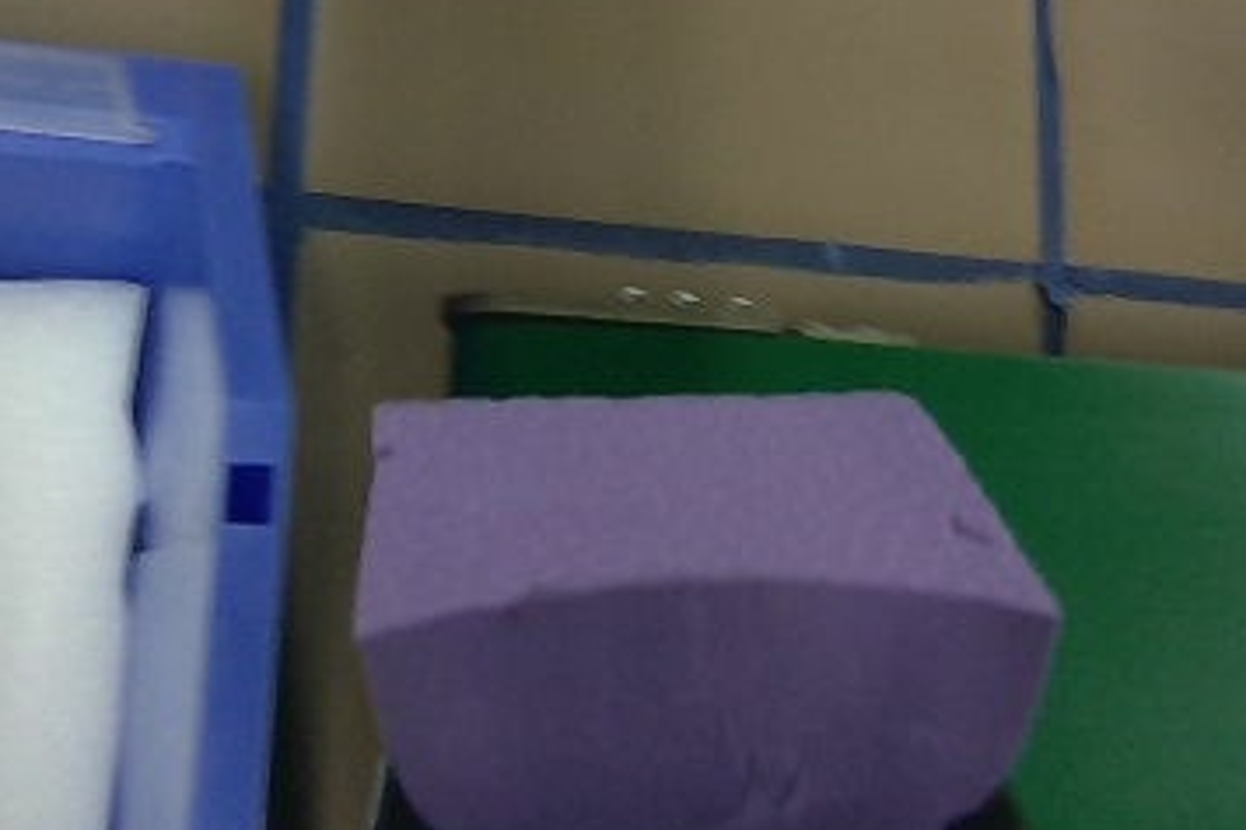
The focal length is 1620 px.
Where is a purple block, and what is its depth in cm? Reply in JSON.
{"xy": [705, 653], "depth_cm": 13.5}
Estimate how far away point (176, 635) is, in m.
0.313
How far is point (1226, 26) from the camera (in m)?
0.549
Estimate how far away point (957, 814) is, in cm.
13.6
